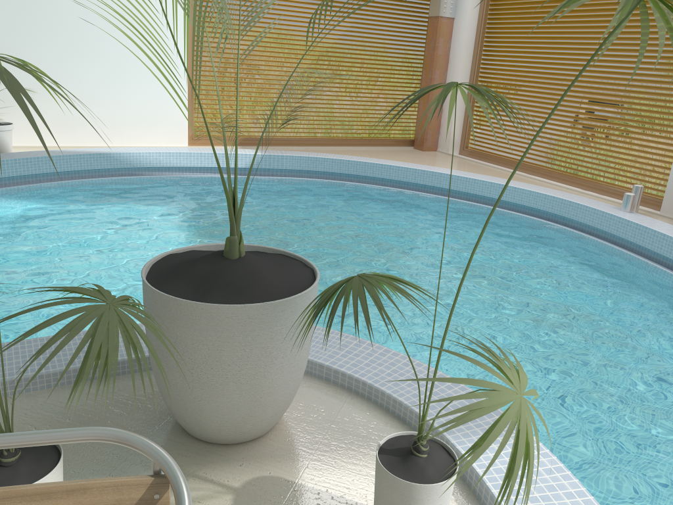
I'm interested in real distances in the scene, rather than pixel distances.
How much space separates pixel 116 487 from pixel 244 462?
1133 mm

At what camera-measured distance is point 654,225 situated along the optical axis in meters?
5.84

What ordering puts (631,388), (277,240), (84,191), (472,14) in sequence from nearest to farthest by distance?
(631,388)
(277,240)
(84,191)
(472,14)

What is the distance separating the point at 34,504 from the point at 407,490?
38.6 inches

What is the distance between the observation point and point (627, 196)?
630cm

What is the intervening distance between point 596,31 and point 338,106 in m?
8.57

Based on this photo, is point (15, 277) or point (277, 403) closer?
point (277, 403)

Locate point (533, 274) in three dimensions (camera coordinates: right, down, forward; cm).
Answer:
(176, 20, 519)

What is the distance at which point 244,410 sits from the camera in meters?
2.09

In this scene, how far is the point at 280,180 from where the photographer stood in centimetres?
819

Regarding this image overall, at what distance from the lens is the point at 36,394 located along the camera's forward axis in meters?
2.45

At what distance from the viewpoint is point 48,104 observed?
25.1 feet

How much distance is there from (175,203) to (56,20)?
121 inches

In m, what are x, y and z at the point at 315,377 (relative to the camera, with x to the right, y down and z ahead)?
(-0.10, 0.59, 2.76)

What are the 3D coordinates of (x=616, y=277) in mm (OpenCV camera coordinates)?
(2530, 229, 5272)

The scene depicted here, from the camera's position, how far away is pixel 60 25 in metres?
7.45

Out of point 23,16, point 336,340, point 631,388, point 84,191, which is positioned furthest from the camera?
point 23,16

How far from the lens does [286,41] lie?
15.4 metres

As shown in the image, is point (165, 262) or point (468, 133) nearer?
point (165, 262)

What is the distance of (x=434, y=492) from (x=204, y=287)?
1.00 m

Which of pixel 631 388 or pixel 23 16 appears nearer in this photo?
pixel 631 388

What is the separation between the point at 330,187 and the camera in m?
8.03

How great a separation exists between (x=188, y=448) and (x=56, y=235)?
369cm
